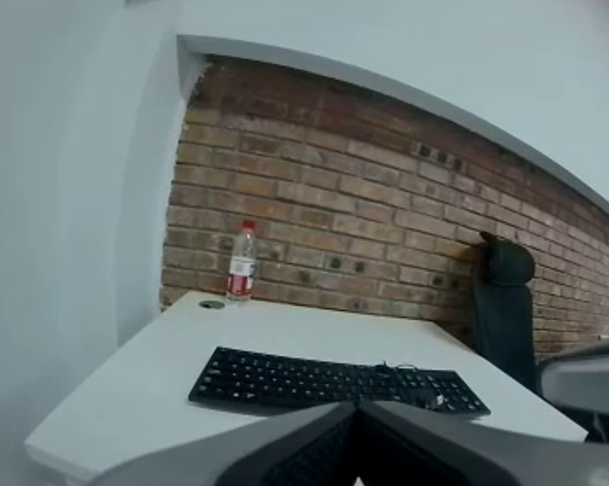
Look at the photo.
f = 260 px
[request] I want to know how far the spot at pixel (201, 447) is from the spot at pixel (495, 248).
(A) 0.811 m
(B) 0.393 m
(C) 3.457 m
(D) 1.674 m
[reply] A
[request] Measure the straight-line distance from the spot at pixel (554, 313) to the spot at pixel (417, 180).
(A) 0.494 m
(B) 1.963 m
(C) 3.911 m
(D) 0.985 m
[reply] D
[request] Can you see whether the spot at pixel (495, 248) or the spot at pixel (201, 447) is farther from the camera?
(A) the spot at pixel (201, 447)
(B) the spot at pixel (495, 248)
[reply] B
